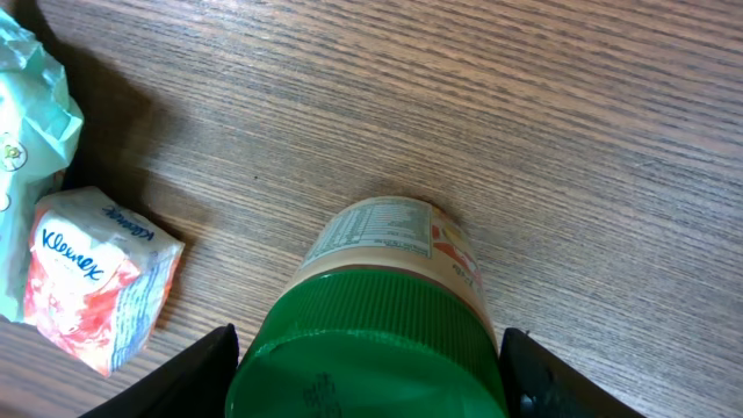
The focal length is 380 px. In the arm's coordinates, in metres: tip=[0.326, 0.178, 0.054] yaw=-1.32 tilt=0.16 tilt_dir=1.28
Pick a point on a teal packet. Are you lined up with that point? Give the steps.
Teal packet: at (40, 110)
Going straight down, the gripper lands at: (367, 346)
Offset right in the picture ~ -0.116 m
Offset up in the picture ~ 0.052 m
Picture right, in the arm's axes = (cos(yaw), sin(yaw)) = (cos(-1.32), sin(-1.32)) = (0.248, -0.969)
Picture up, in the arm's axes = (-sin(yaw), cos(yaw)) = (0.969, 0.248)
Move = offset right * picture right + offset up * picture up = -0.116 * (0.248, -0.969) + 0.052 * (0.969, 0.248) = (0.022, 0.125) m
New position = tip + move = (0.326, 0.178) + (0.022, 0.125) = (0.348, 0.303) m
Distance to move = sqrt(0.022**2 + 0.125**2) = 0.127 m
Lined up (within 0.02 m)? 0.127 >= 0.02, so no
